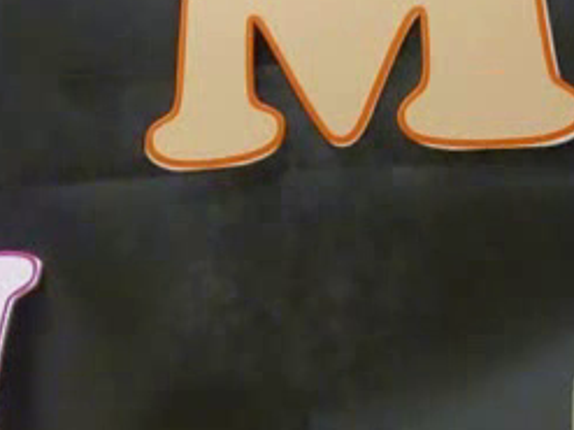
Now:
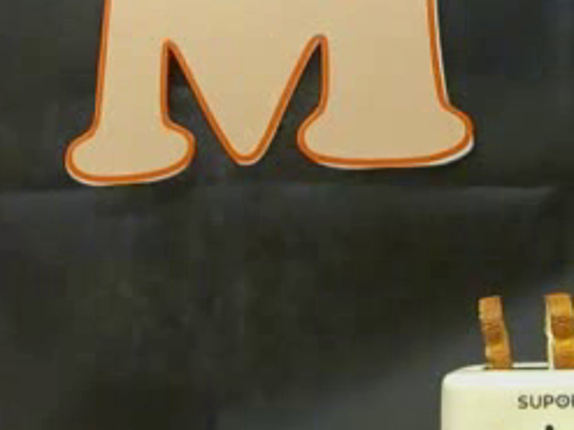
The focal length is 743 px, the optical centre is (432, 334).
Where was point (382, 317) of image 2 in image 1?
[494, 311]
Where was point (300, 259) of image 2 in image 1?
[404, 249]
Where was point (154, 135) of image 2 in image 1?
[241, 117]
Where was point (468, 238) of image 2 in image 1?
out of view
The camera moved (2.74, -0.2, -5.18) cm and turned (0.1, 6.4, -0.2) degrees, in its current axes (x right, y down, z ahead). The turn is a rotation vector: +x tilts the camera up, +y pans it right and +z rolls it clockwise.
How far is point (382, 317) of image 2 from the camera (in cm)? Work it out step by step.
Match in image 1: (494, 311)
Lens distortion: small
With the camera's turn undone = (494, 311) rotated by (-0.1, -6.4, 0.2) degrees = (411, 312)
Disparity in x = 411 - 382 = 29 px
Pixels from centre = 411 - 432 = -21 px
Depth = (focal length * move right - pixels from centre * move ahead) / disparity = (743 * 2.74 - (-21) * (-5.18)) / 29 = (2035.82 - 108.78) / 29 = 1927.04 / 29 = 66.4 cm
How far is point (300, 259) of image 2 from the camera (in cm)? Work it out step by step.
Match in image 1: (404, 249)
Lens distortion: too large to triangulate
Depth: about 65.8 cm
